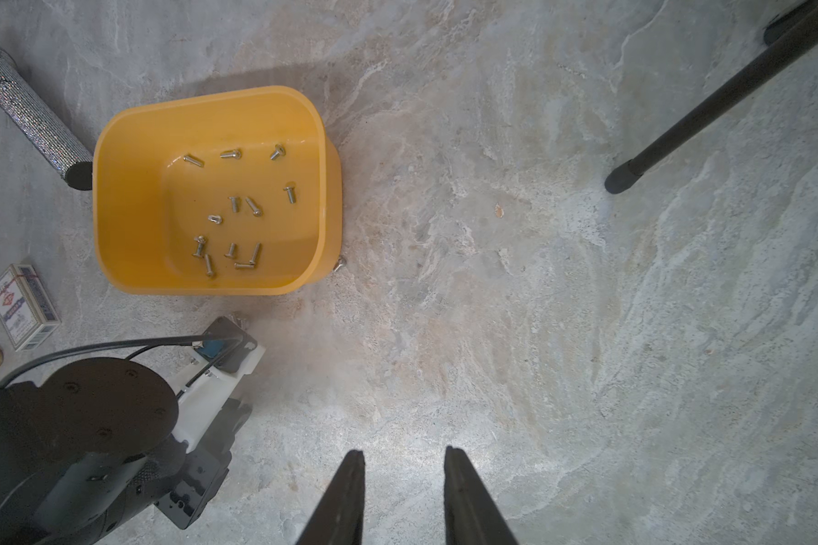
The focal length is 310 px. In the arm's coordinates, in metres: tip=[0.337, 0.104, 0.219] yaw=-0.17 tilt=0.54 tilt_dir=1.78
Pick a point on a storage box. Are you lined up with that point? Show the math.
Storage box: at (130, 200)
Where the gripper would land: (453, 351)
Offset right in the image ~ -0.339 m
Offset up in the image ~ 0.145 m
Image right, in the arm's axes = (cos(yaw), sin(yaw)) = (cos(-0.17), sin(-0.17)) = (0.986, -0.169)
Image up, in the arm's axes = (-sin(yaw), cos(yaw)) = (0.169, 0.986)
Move = offset right * image right + offset up * image up = -0.339 * (0.986, -0.169) + 0.145 * (0.169, 0.986) = (-0.310, 0.200) m
New position = tip + move = (0.337, 0.104) + (-0.310, 0.200) = (0.027, 0.304) m
Distance to move = sqrt((-0.310)**2 + 0.200**2) = 0.369 m
Lined up (within 0.02 m)? 0.369 >= 0.02, so no
